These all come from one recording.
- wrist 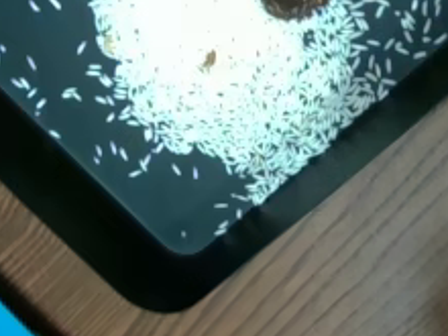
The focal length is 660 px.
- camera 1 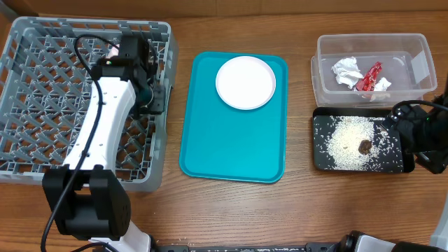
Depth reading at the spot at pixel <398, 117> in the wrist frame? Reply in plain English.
The camera is 11.4 in from the spot at pixel <398, 117> in the wrist frame.
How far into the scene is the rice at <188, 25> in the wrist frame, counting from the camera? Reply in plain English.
Approximately 12.1 in.
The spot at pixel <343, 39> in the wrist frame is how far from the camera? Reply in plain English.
Approximately 11.5 in.
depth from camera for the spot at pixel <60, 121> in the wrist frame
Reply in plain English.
Its depth is about 13.3 in.
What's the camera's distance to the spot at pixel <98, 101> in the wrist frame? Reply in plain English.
It's 13.0 in away.
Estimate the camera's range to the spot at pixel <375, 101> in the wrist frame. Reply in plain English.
Approximately 11.8 in.
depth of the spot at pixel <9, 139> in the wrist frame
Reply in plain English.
I'd estimate 13.1 in.
